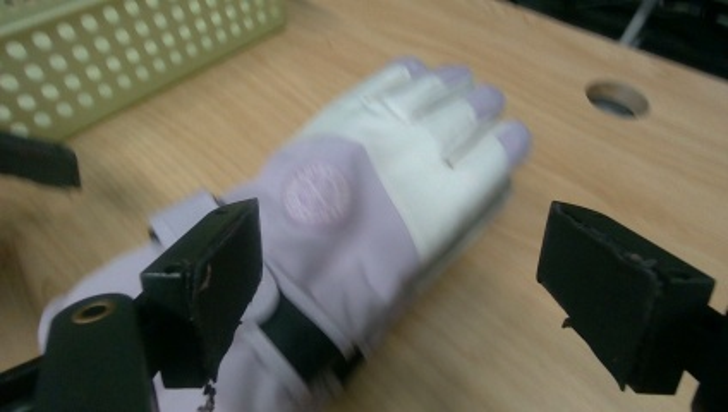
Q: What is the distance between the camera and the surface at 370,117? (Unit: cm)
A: 18.4 centimetres
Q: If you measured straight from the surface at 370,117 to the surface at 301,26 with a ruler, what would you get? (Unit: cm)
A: 24.5 centimetres
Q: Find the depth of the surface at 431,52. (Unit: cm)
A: 35.0 centimetres
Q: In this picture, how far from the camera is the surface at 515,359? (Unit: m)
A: 0.189 metres
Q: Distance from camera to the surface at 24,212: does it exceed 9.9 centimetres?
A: Yes
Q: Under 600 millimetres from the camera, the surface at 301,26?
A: Yes
